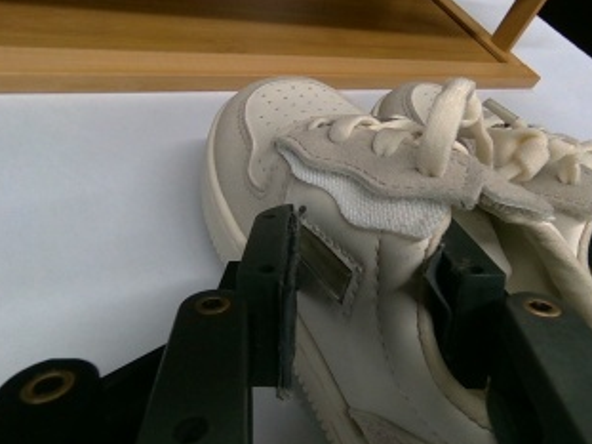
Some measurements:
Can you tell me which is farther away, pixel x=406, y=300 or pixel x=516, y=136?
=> Pixel x=516, y=136
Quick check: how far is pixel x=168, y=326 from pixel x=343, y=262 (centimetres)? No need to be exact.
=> 7 centimetres
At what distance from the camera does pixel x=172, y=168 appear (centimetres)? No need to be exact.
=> 18 centimetres
